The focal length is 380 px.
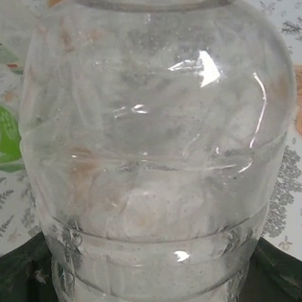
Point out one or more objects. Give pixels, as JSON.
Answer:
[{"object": "clear bottle", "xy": [152, 189]}]

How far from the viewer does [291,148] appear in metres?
0.36

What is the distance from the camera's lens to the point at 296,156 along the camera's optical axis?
1.160ft

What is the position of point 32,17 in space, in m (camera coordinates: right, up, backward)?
(-0.129, 0.145, -0.419)

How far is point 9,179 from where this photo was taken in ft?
1.45

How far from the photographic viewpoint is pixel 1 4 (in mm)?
371

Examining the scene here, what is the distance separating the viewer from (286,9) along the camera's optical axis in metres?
0.39

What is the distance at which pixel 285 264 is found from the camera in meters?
0.09

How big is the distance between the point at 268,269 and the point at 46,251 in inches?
2.47

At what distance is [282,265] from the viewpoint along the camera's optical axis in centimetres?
9.3

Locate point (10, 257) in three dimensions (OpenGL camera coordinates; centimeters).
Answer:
(-3.8, -2.9, -10.0)

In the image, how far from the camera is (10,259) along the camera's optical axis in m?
0.10

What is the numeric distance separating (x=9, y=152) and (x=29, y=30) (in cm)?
14.1
